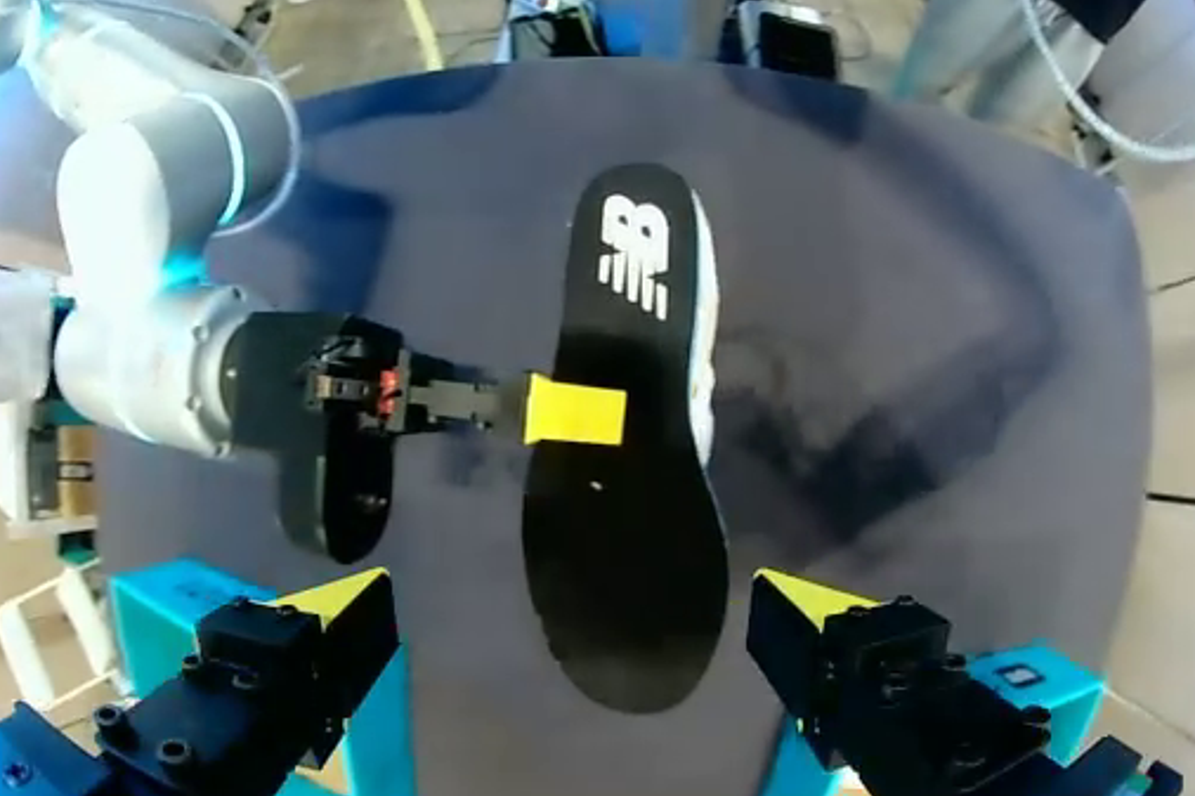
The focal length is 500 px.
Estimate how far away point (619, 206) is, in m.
0.216
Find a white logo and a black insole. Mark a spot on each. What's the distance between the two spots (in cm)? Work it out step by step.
White logo: at (634, 230), depth ≈ 21.3 cm
Black insole: at (622, 542), depth ≈ 20.0 cm
Difference across the image ≈ 13.4 cm
Depth difference = 21.3 − 20.0 = 1.3 cm
Distance = √(difference across the image² + depth difference²) = √(13.4² + 1.3²) = 13.5 cm
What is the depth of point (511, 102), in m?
0.484
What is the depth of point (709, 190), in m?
0.448
